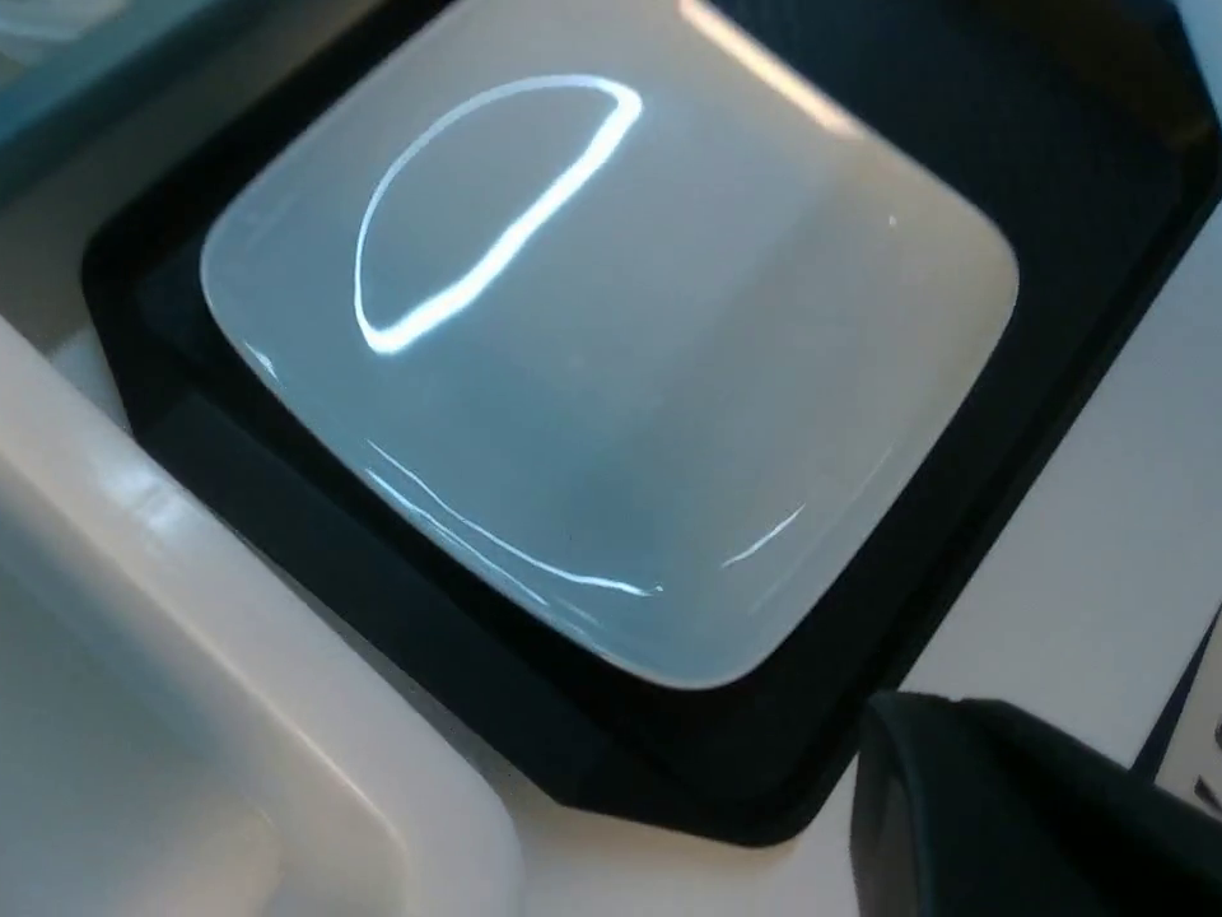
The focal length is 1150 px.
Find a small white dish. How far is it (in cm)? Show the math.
Location: (603, 291)
Endpoints: (343, 100), (884, 511)
Apparent span = sqrt((884 - 343)**2 + (511 - 100)**2) = 679 px
True span ~ 24.8 cm
Distance = focal length * true span / apparent span = 1150 * 24.8 / 679 = 42.0 cm
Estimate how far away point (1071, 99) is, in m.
0.493
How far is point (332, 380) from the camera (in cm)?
39.0
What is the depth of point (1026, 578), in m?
0.418
